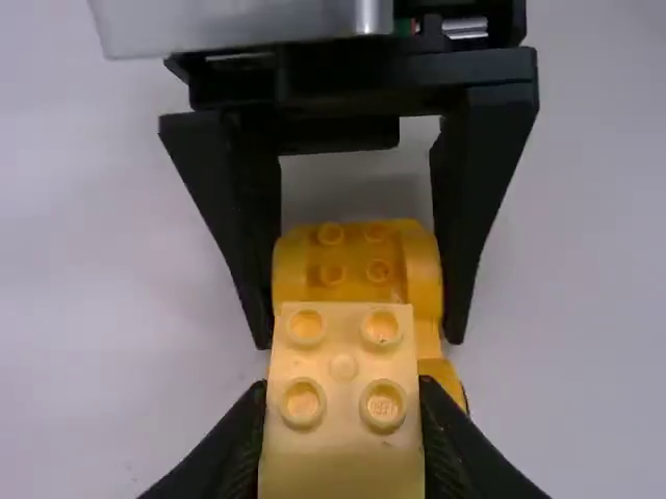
The distance between the lens and the spot at pixel <107, 69> is 24 cm.
The distance between the lens and the spot at pixel <551, 215> is 17 cm.
The distance between the lens and the spot at pixel <608, 168> is 19 cm.
The distance between the lens and the spot at pixel <266, 303> is 14 cm.
The distance between the lens and the spot at pixel <541, 316> is 15 cm.
The distance between the lens and the spot at pixel <375, 341> is 9 cm.
The camera is separated from the spot at pixel <611, 352> by 14 cm.
